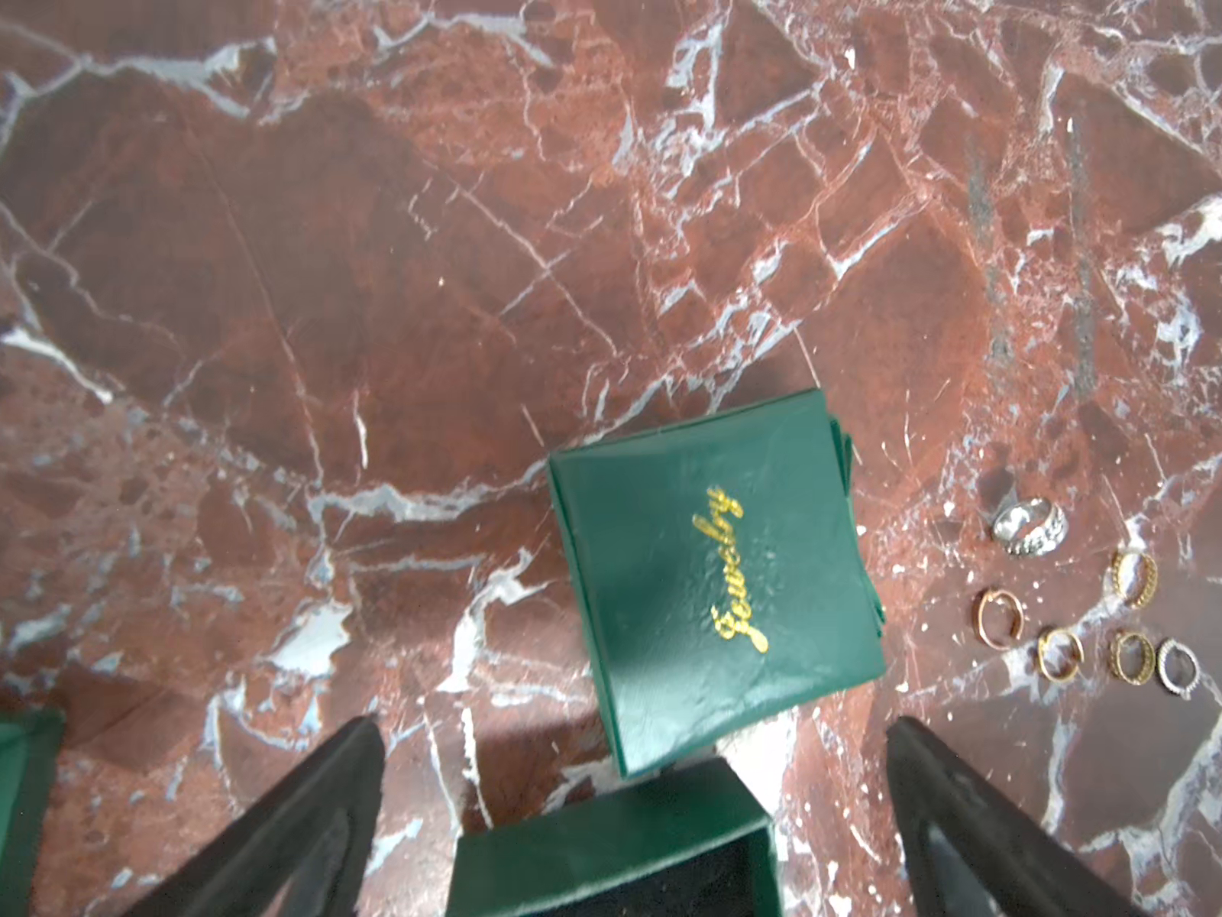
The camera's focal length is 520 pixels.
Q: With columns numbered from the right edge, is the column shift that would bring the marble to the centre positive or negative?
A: negative
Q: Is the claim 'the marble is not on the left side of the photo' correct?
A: no
